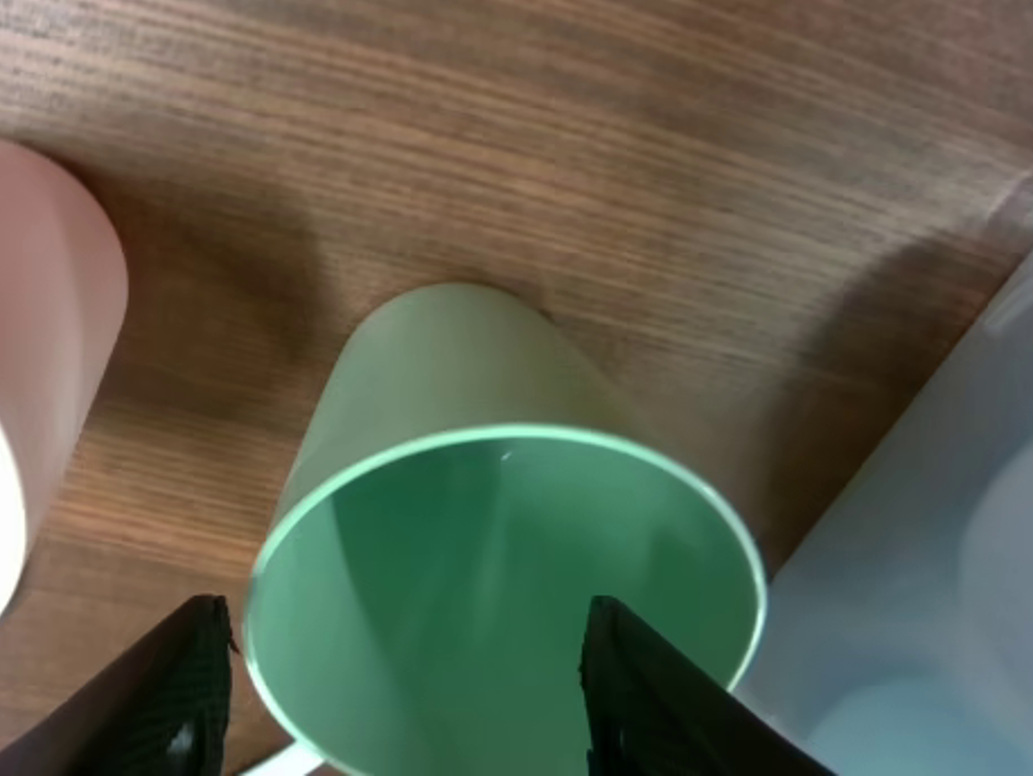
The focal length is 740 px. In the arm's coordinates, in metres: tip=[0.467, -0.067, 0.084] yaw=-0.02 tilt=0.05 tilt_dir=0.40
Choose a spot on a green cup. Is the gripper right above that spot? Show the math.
Green cup: pixel (483, 506)
Spot straight below the gripper: (390, 346)
Gap right in the image ≈ 0.022 m
Gap up in the image ≈ -0.033 m
Image right, in the arm's axes = (cos(yaw), sin(yaw)) = (cos(-0.02), sin(-0.02)) = (1.000, -0.020)
Image up, in the arm's axes = (-sin(yaw), cos(yaw)) = (0.020, 1.000)
Move = gap right × image right + gap up × image up = 0.022 × (1.000, -0.020) + (-0.033) × (0.020, 1.000) = (0.021, -0.033) m
Goal = tip + move = (0.467, -0.067) + (0.021, -0.033) = (0.488, -0.100) m
Distance to move = √(0.021² + (-0.033)²) = 0.039 m
Lined up (within 0.02 m)? 0.039 ≥ 0.02, so no
